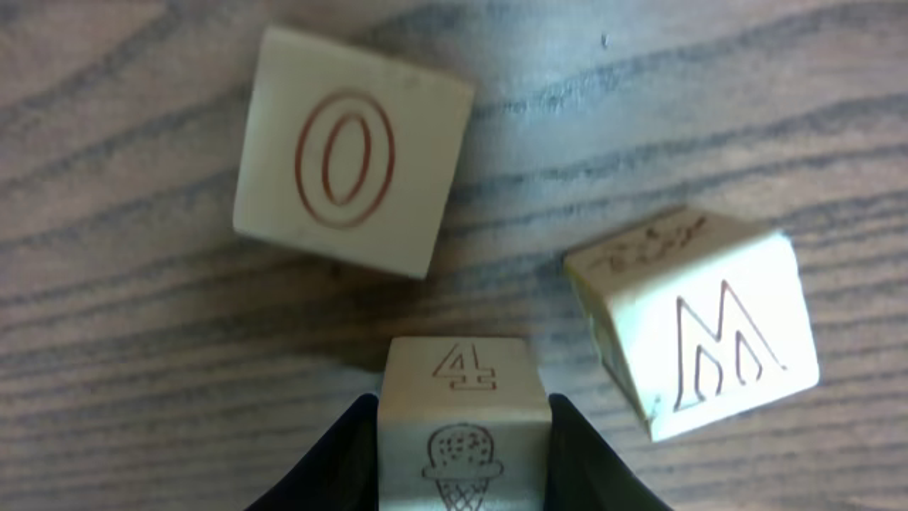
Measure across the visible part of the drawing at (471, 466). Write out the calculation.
Actual size ≈ 1.3 cm
Edges: (427, 466), (502, 466)
Apparent size = 502 - 427 = 75 px
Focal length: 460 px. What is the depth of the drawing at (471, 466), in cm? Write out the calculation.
Depth = focal length × actual size / apparent size = 460 × 1.3 / 75 = 8.0 cm
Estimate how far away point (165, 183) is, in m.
0.096
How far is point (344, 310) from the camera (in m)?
0.104
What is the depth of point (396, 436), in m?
0.079
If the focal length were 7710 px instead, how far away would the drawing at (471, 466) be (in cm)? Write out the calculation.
Depth = focal length × actual size / apparent size = 7710 × 1.3 / 75 = 133.6 cm
